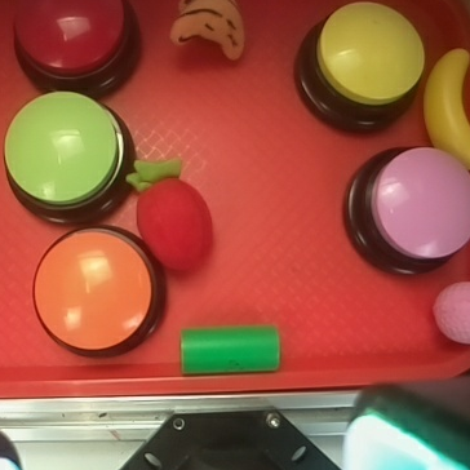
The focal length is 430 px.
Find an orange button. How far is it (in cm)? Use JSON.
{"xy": [94, 289], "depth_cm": 26.3}
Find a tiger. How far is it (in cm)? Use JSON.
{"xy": [209, 21], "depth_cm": 26.2}
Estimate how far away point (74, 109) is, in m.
0.269
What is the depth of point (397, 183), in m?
0.266
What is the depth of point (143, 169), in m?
0.273
